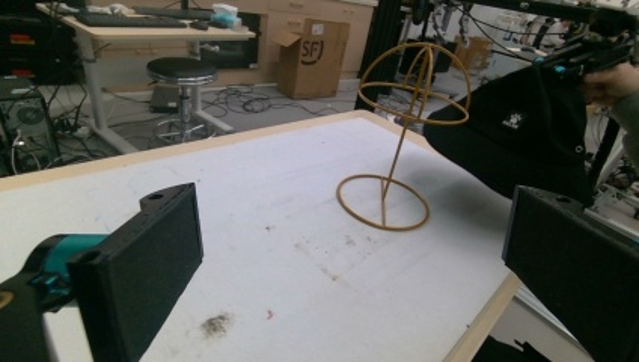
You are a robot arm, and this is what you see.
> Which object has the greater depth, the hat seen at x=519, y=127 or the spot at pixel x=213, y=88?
For the hat seen at x=519, y=127 versus the spot at pixel x=213, y=88, the deeper object is the spot at pixel x=213, y=88.
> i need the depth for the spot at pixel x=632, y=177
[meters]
From where the picture was taken, the spot at pixel x=632, y=177 is about 2.273 m away.
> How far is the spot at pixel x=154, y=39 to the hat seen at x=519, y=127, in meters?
Taking depth into account, the spot at pixel x=154, y=39 and the hat seen at x=519, y=127 are 1.440 m apart.
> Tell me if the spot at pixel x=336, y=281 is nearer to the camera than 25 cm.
No.
